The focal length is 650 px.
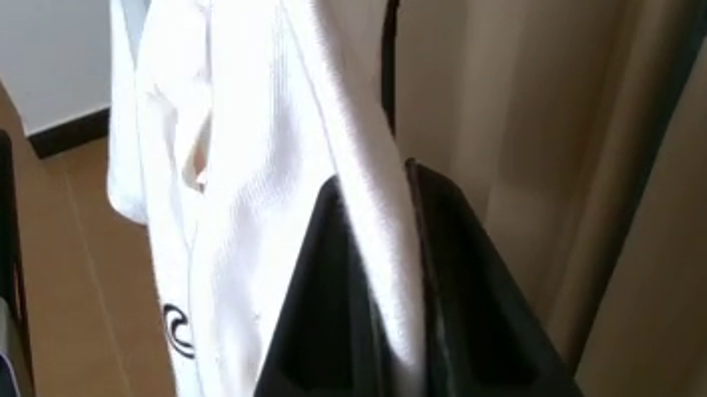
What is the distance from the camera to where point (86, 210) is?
5.289ft

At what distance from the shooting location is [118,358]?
131.9 centimetres

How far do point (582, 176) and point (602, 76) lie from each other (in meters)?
0.168

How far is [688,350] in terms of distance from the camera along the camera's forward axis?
0.948 m

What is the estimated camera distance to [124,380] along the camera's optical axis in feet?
4.223

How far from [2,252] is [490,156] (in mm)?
818

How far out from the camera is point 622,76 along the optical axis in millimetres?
767

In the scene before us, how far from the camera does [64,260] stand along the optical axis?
1.502m

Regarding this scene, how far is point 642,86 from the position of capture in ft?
2.492

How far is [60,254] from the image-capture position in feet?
4.978

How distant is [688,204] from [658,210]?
3.6cm

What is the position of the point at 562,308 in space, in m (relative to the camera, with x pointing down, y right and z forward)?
(0.191, 0.363, 1.132)

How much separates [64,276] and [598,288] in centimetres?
114.4

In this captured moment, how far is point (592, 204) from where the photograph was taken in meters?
0.926

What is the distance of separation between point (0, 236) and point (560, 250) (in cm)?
86.1

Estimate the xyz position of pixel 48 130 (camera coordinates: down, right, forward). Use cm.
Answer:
(-19.0, -84.7, 176.6)

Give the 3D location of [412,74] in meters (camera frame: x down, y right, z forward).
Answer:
(-0.220, 0.103, 1.150)
